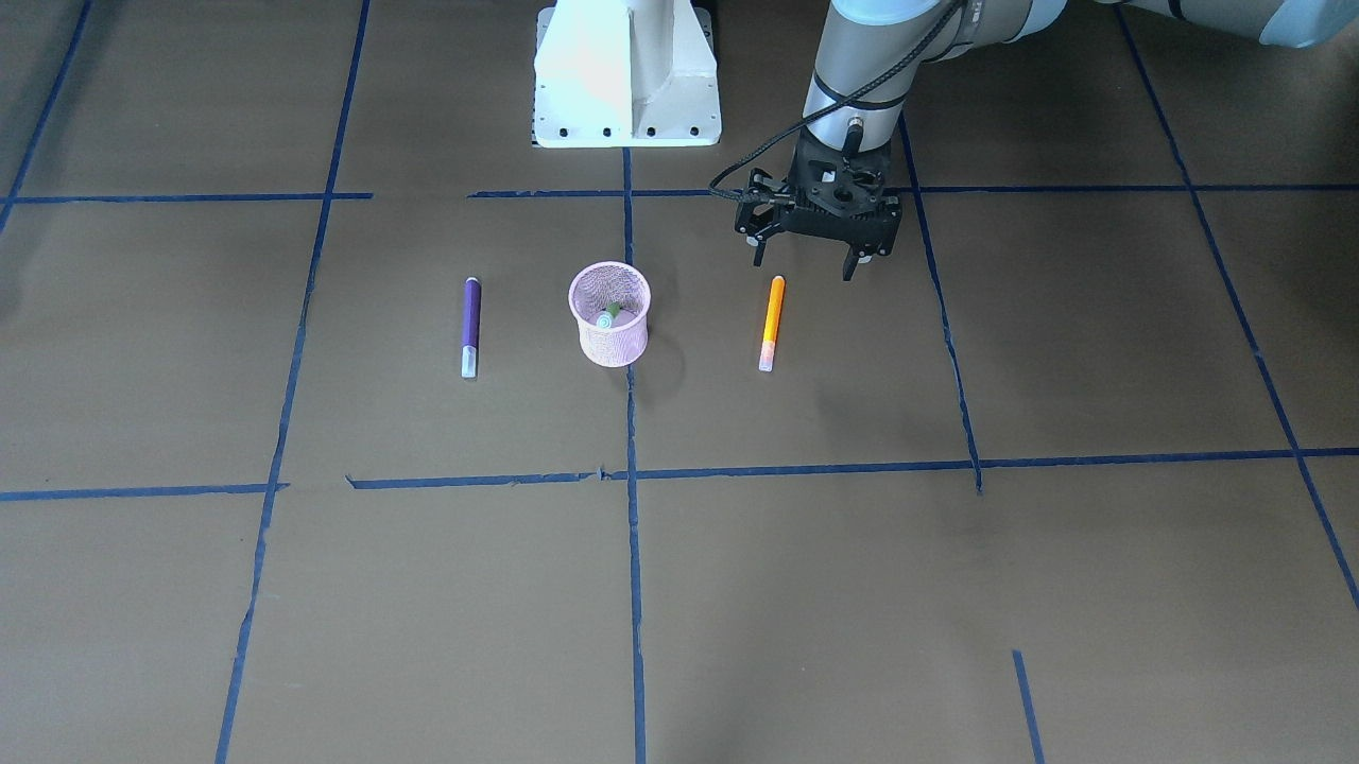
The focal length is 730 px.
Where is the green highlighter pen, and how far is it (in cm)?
(613, 309), 89.4 cm
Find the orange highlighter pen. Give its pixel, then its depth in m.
(776, 296), 0.931 m
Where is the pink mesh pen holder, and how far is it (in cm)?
(611, 299), 90.1 cm
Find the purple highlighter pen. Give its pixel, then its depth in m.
(471, 323), 0.896 m
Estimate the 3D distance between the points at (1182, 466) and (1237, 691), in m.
0.25
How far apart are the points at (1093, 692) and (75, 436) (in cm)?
113.4
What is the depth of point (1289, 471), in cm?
87.6
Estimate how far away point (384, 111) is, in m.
1.03
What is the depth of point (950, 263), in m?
0.97
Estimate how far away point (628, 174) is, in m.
1.01
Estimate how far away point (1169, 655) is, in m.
0.78
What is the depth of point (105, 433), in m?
0.83
